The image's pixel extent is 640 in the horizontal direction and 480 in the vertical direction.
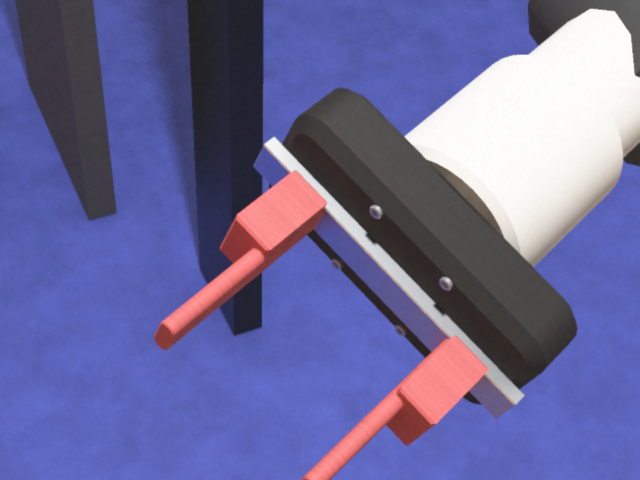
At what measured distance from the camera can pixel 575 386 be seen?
153.7 cm

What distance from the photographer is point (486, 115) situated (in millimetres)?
435

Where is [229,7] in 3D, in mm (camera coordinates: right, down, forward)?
(-91, -233, 1215)

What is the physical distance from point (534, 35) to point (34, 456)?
1.051 m

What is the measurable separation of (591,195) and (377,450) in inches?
40.99

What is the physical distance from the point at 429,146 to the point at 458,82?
1575 mm

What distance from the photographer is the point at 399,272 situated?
0.422 meters

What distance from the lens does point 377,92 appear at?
1.948 meters

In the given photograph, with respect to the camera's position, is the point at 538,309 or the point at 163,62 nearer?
the point at 538,309

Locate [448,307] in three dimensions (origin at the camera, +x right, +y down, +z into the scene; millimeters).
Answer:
(44, 23, 418)

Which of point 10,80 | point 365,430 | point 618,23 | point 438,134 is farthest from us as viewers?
point 10,80

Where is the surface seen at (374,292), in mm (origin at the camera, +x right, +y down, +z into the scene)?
(20, 19, 434)

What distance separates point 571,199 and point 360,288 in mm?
84

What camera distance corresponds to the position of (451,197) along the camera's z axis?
0.416 m

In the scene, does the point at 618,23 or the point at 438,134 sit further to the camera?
the point at 618,23

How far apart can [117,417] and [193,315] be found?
112.0 centimetres

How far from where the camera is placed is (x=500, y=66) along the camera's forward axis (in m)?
0.463

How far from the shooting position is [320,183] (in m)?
0.428

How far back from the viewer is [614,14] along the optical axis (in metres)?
0.485

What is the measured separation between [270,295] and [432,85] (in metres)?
0.531

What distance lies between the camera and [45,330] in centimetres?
156.9

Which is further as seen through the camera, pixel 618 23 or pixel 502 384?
pixel 618 23

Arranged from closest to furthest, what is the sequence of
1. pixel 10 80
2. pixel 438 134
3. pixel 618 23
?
pixel 438 134 → pixel 618 23 → pixel 10 80
